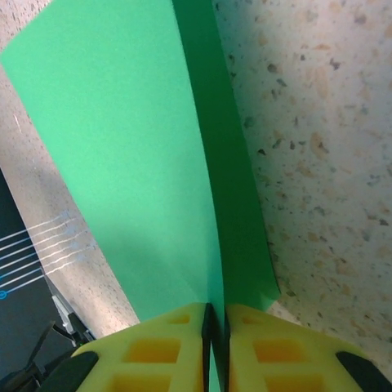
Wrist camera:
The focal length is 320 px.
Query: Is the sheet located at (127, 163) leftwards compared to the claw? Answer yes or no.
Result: Yes
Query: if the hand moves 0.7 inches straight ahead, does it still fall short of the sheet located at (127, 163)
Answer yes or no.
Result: Yes
